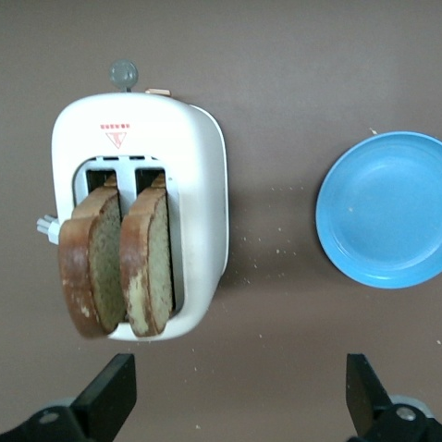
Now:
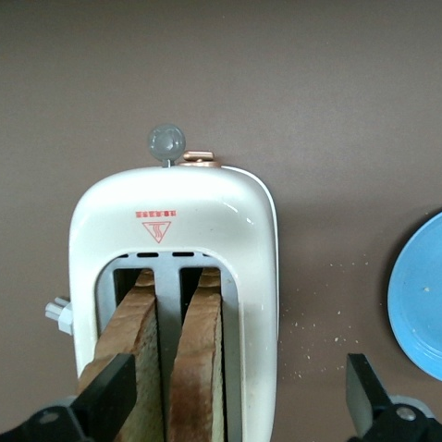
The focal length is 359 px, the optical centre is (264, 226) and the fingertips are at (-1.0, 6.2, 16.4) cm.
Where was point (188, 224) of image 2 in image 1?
[139, 134]
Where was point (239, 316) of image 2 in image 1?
[179, 203]
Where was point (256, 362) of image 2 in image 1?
[193, 233]
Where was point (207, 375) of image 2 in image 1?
[145, 225]
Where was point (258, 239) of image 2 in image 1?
[193, 147]
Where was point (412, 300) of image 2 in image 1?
[339, 219]
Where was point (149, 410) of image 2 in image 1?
[112, 263]
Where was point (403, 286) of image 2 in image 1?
[331, 206]
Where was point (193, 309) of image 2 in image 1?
[143, 195]
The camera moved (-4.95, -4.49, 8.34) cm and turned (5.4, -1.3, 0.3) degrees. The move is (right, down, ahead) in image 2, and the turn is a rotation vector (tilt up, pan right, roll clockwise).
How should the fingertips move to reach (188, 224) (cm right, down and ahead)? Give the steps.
Match in image 1: (139, 134)
Lens distortion: small
Without the rotation = (139, 134) rotated by (-5.4, 1.3, -0.3) degrees = (150, 170)
Shift in y = 170 - 224 = -54 px
Pixels from centre = 170 - 226 = -56 px
Depth = (focal length * move down - pixels from centre * move ahead) / shift = (359 * (-4.49) - (-56) * 8.34) / (-54) = (-1611.91 - (-467.04)) / (-54) = -1144.87 / (-54) = 21.2 cm
Right of the camera = (x - centre x) * depth / focal length = (188 - 264) * 21.2 / 359 = -4.5 cm
Down from the camera = (y - centre y) * depth / focal length = (224 - 226) * 21.2 / 359 = -0.1 cm
Offset = (right, down, depth) - fingertips = (-4.5, -0.1, 21.2) - (-1.0, 6.2, 16.4) = (-3.5, -6.3, 4.8) cm
Between the fingers? no
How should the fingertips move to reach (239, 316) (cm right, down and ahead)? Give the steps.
Match in image 1: (179, 203)
Lens distortion: small
Without the rotation = (179, 203) rotated by (-5.4, 1.3, -0.3) degrees = (188, 237)
Shift in y = 237 - 316 = -79 px
Pixels from centre = 237 - 226 = 11 px
Depth = (focal length * move down - pixels from centre * move ahead) / shift = (359 * (-4.49) - 11 * 8.34) / (-79) = (-1611.91 - 91.74) / (-79) = -1703.65 / (-79) = 21.6 cm
Right of the camera = (x - centre x) * depth / focal length = (239 - 264) * 21.6 / 359 = -1.5 cm
Down from the camera = (y - centre y) * depth / focal length = (316 - 226) * 21.6 / 359 = 5.4 cm
Offset = (right, down, depth) - fingertips = (-1.5, 5.4, 21.6) - (-1.0, 6.2, 16.4) = (-0.5, -0.8, 5.2) cm
Between the fingers? no
